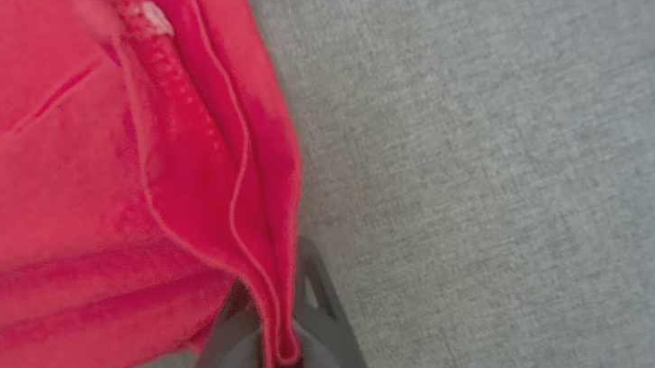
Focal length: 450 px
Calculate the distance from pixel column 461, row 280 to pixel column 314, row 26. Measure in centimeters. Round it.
approximately 7 centimeters
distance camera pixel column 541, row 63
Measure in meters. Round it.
approximately 0.10 meters
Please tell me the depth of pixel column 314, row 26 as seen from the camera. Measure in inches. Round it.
approximately 4 inches
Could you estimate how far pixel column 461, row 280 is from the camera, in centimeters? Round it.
approximately 10 centimeters
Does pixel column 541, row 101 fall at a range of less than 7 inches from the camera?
yes
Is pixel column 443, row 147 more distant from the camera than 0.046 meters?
yes
